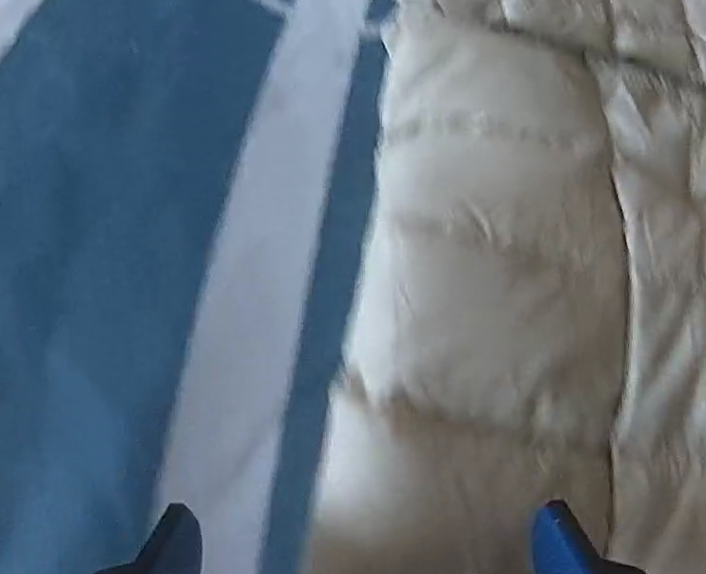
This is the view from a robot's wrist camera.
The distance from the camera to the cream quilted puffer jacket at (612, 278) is 0.153 m.
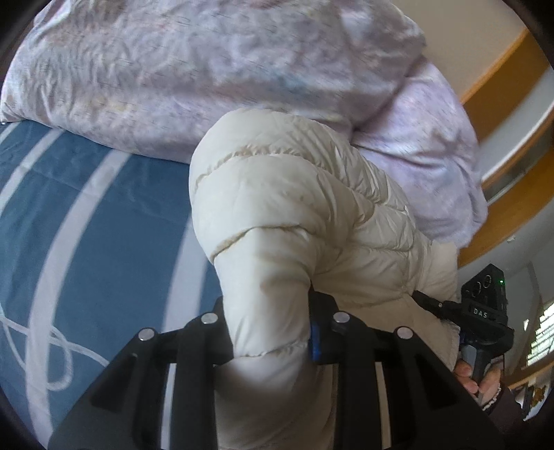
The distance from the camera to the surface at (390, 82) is 0.224 m.
